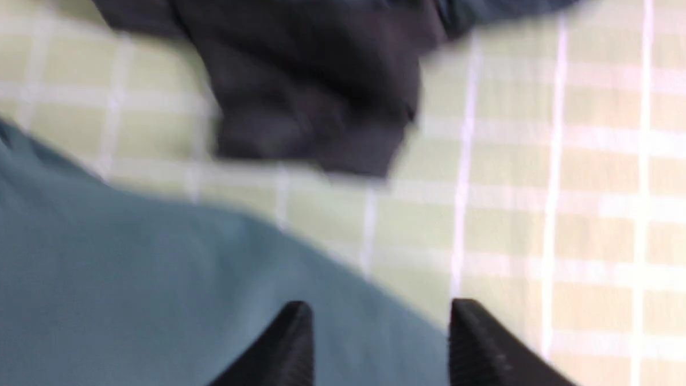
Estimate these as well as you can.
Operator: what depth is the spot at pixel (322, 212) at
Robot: 27.7 centimetres.
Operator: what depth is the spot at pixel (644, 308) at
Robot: 26.9 centimetres.
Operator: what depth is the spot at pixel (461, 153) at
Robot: 28.2 centimetres.
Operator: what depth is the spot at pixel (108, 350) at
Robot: 26.1 centimetres.
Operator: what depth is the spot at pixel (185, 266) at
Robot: 27.1 centimetres.
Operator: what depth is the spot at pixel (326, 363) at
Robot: 26.6 centimetres.
